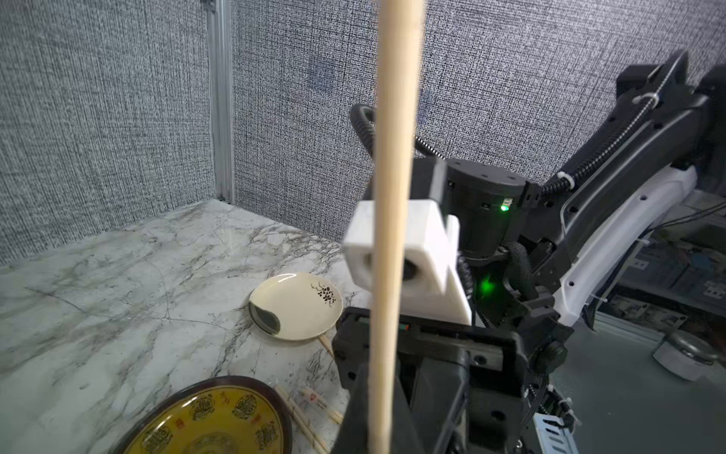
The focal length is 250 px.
Query: Which side should I shove the yellow plate seen at <228, 415> from, right or left, so it slides out of the frame across the more distant side edge?
Result: Left.
Query: Scanning sideways across the image, starting from which edge, left or right, would the yellow plate seen at <228, 415> turn up later?
Result: Right.
